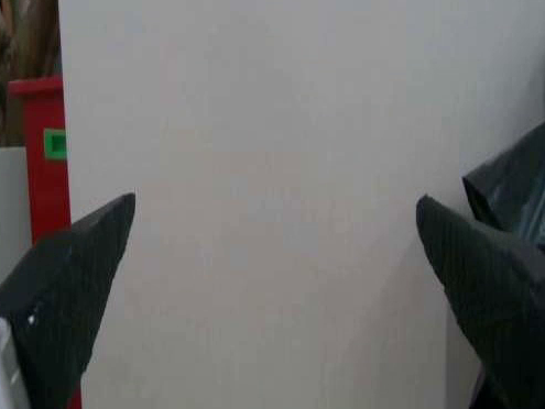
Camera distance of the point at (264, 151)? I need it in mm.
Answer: approximately 424 millimeters
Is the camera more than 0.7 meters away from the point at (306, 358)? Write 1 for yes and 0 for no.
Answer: 0
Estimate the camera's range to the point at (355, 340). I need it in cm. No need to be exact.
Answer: approximately 45 centimeters
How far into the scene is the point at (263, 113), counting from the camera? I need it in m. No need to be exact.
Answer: approximately 0.42 meters
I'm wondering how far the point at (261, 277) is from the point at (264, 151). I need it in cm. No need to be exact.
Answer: approximately 12 centimeters
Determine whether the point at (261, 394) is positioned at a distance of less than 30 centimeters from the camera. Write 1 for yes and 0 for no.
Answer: 0
